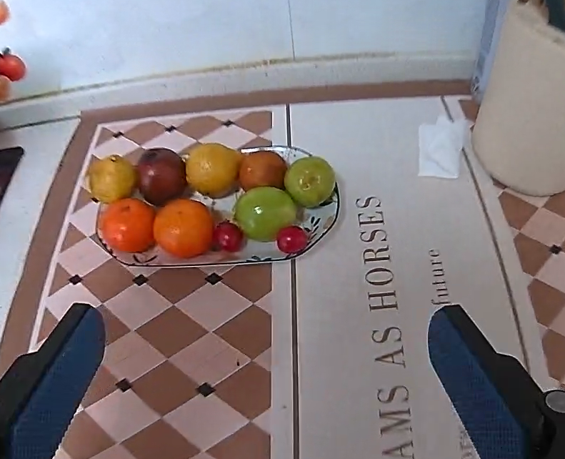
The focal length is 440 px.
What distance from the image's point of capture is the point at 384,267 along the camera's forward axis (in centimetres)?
44.9

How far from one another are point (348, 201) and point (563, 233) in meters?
0.265

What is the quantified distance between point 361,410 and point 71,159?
0.506m

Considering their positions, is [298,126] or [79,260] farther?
[298,126]

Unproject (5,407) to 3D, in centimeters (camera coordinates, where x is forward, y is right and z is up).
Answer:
(7.3, -5.6, -3.9)

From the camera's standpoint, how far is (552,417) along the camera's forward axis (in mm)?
72

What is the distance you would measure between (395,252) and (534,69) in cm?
24.1

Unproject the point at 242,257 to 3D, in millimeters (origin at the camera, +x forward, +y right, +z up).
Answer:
(461, -42, -29)

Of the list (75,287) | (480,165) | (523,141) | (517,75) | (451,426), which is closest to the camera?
(451,426)

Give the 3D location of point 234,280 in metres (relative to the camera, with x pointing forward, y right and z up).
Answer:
(0.457, -0.049, -0.054)

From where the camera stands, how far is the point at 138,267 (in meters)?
0.474

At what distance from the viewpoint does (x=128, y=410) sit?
1.254 feet

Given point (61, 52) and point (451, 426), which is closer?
point (451, 426)

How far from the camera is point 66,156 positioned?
0.591 metres

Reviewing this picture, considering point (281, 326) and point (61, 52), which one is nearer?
point (281, 326)

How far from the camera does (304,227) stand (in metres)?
0.476

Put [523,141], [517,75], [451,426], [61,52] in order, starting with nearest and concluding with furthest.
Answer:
1. [451,426]
2. [517,75]
3. [523,141]
4. [61,52]

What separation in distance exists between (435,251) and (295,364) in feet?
0.622

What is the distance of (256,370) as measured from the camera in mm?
400

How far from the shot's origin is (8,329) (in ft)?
1.426

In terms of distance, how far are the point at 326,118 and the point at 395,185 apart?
14.5cm

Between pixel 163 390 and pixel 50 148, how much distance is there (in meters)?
0.427

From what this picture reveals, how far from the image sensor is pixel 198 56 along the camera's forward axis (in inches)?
23.00
